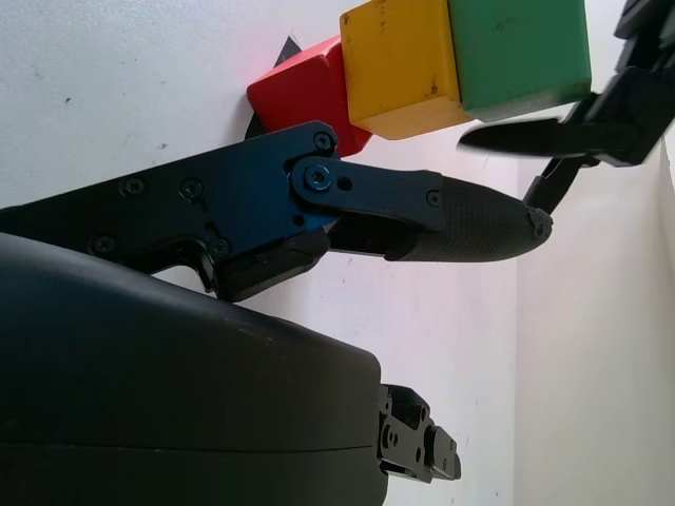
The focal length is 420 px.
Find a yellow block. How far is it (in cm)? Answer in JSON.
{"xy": [397, 41], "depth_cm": 16.9}
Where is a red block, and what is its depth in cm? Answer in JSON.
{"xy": [303, 90], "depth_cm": 18.4}
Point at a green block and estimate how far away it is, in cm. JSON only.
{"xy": [521, 50], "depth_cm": 15.8}
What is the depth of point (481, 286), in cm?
49.9
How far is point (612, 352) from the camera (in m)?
0.62
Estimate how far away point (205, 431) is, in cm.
6.1
